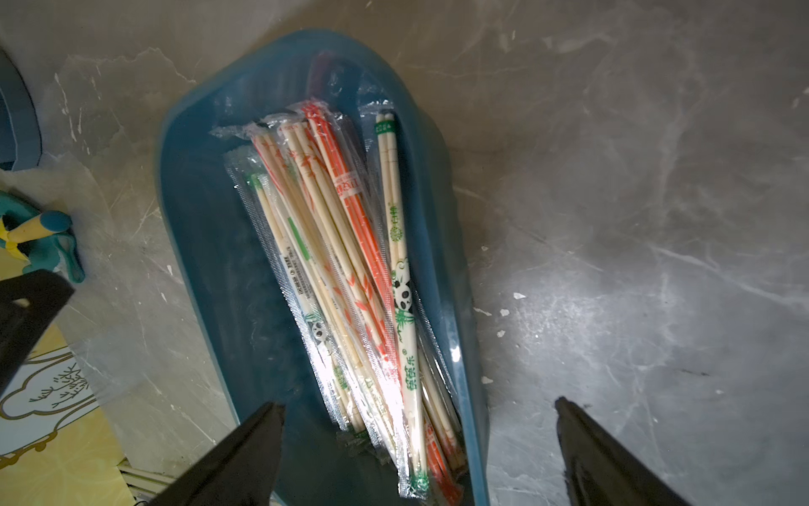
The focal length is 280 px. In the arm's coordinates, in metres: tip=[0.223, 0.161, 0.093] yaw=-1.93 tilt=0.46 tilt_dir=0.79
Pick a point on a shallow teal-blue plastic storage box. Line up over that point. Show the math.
Shallow teal-blue plastic storage box: at (212, 238)
Spot straight below the gripper: (470, 304)
Gap right in the image ≈ -0.150 m
Gap up in the image ≈ 0.036 m
Image right, in the arm's axes = (cos(yaw), sin(yaw)) = (cos(-1.93), sin(-1.93)) = (-0.352, -0.936)
Image up, in the arm's axes = (-sin(yaw), cos(yaw)) = (0.936, -0.352)
Move = gap right × image right + gap up × image up = -0.150 × (-0.352, -0.936) + 0.036 × (0.936, -0.352) = (0.086, 0.128) m
Target = tip + move = (0.223, 0.161) + (0.086, 0.128) = (0.309, 0.289) m
Length of the move = √(0.086² + 0.128²) = 0.154 m
Lined up to begin with (within 0.02 m)? 0.154 ≥ 0.02, so no
